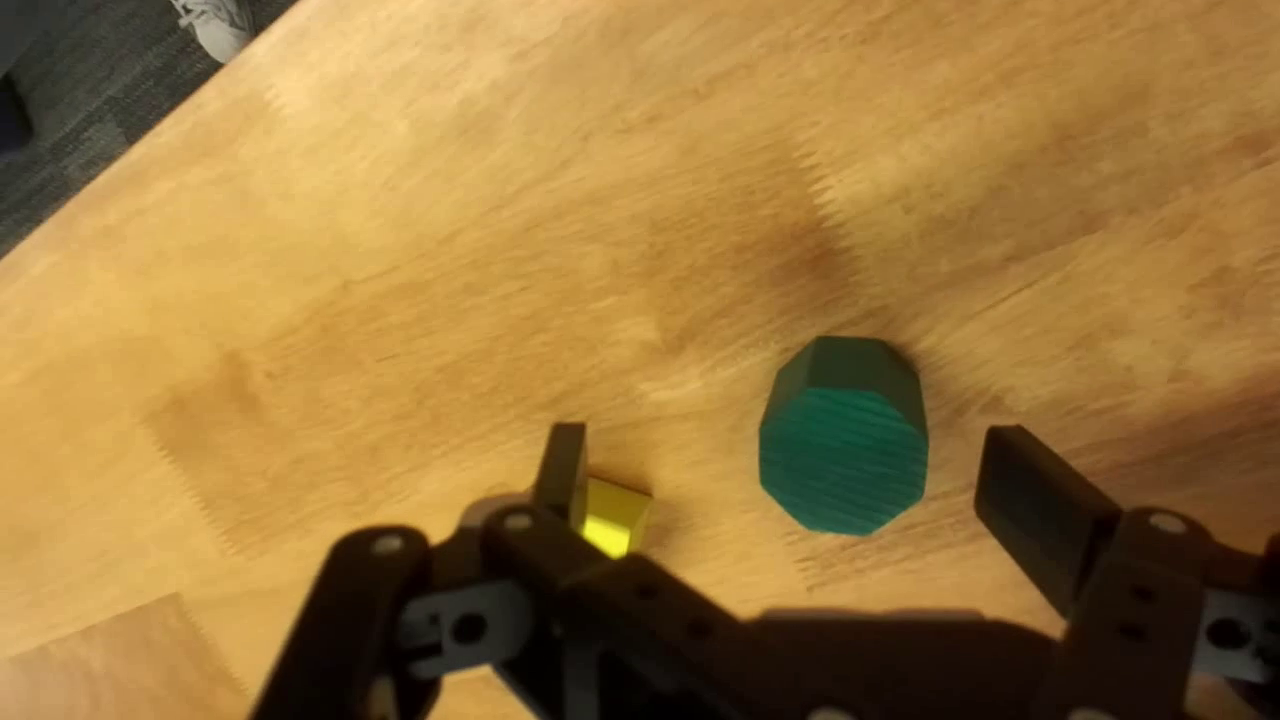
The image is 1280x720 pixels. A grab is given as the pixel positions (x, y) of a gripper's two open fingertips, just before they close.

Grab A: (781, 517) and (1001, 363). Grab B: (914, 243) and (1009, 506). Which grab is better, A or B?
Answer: A

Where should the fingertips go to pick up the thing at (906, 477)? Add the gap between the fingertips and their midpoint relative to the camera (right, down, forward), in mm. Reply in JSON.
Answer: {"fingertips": [[730, 396], [969, 425]], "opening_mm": 61, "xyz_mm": [53, 12, 193]}

